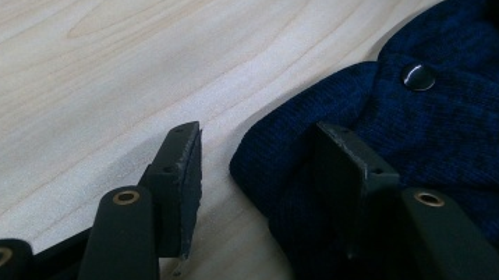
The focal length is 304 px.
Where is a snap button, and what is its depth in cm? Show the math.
Position in the image: (418, 76)
Endpoints: (402, 77), (435, 77)
Span in pixels = 435 - 402 = 33 px
True span: about 1.1 cm
Depth = focal length * true span / span in pixels = 304 * 1.1 / 33 = 10.1 cm
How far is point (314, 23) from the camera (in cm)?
14.9
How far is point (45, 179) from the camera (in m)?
0.106
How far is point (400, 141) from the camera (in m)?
0.095
